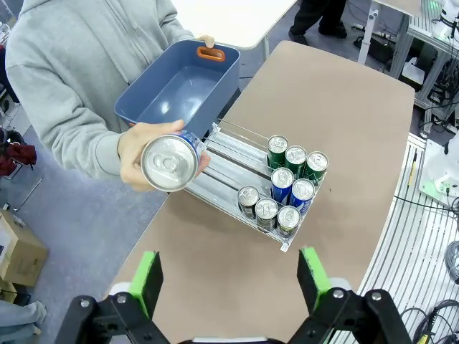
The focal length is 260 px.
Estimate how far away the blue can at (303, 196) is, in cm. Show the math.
Physical size ≈ 4.6 cm
Edge pixels: (291, 193), (311, 199)
Size in the image = √((311 − 291)² + (199 − 193)²) = 21 px
Depth = focal length × physical size / size in the image = 260 × 4.6 / 21 = 57.0 cm
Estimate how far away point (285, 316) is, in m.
0.567
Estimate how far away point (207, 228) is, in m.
0.698
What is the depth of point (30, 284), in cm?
149.4
